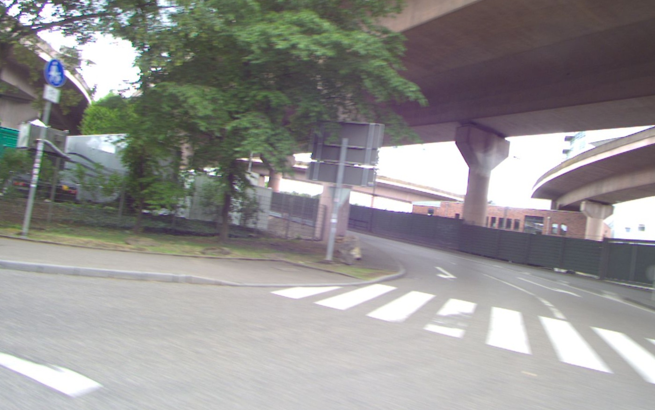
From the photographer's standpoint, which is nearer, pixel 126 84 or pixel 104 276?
pixel 104 276

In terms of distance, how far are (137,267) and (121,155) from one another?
1065 centimetres

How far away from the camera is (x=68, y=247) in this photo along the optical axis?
10.2 metres

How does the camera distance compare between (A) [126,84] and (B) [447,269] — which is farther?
(B) [447,269]

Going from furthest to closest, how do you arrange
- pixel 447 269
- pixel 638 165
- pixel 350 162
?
pixel 638 165 > pixel 447 269 > pixel 350 162

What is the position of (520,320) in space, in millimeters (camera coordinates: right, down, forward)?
(3813, 2180, 8840)

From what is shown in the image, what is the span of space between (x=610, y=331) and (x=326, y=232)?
70.0ft

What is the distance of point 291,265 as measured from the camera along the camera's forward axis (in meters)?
12.8

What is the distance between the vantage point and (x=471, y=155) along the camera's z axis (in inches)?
1438

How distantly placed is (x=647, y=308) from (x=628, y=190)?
43.6 metres

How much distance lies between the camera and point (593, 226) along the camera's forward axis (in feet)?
194

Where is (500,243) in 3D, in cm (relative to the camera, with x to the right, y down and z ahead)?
(1271, 269, 3307)

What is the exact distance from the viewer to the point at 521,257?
31.4m

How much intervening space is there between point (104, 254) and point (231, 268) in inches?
102

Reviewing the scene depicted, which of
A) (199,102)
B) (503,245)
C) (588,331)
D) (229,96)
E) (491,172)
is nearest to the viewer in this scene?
(588,331)

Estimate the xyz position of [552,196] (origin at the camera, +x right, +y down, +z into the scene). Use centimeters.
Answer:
(3750, -138, 7483)

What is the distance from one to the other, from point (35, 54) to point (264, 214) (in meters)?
14.6

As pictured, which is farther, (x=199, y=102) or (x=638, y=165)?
(x=638, y=165)

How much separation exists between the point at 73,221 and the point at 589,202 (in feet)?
201

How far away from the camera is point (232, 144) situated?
1427cm

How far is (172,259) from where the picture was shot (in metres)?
10.5

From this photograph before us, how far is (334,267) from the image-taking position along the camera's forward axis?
13815 millimetres

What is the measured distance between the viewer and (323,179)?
15.1 metres
